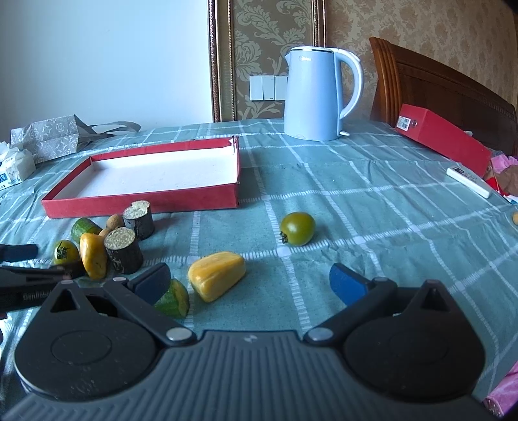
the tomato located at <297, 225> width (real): 34 mm
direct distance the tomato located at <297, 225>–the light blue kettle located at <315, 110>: 394 mm
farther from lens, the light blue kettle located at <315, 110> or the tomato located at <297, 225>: the light blue kettle
